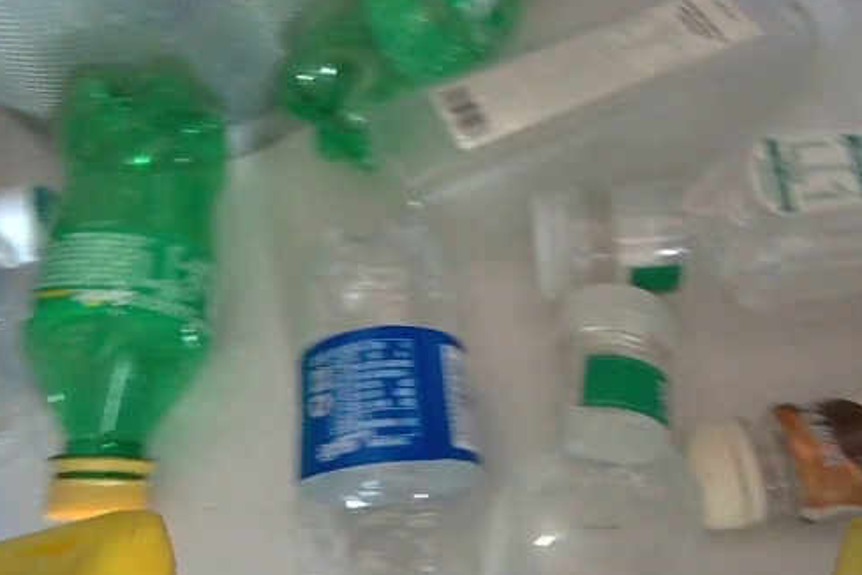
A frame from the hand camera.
Assuming the lens faces south, is the blue-capped bottle at column 390, row 470 west or east of the green bottle at column 117, row 330?
Answer:
west
Suppose a tracker confused the two and placed the blue-capped bottle at column 390, row 470 at the green bottle at column 117, row 330's location. In the image, is its error toward the left or right?
Answer:
left
